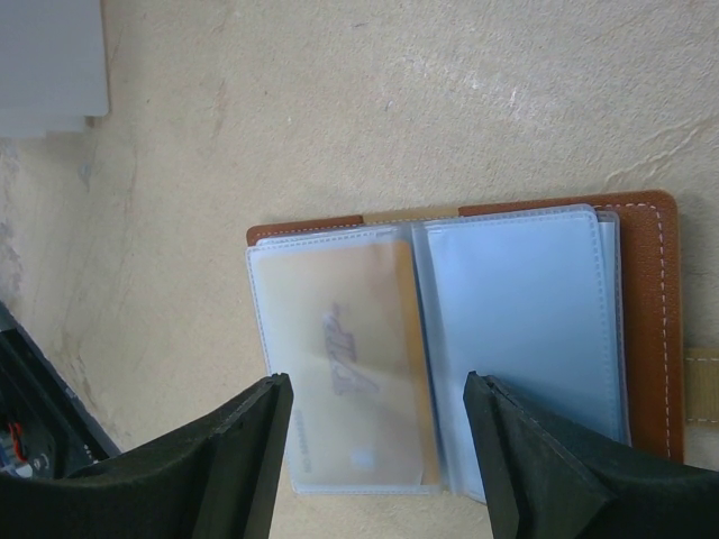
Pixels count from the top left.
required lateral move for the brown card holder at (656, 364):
Right
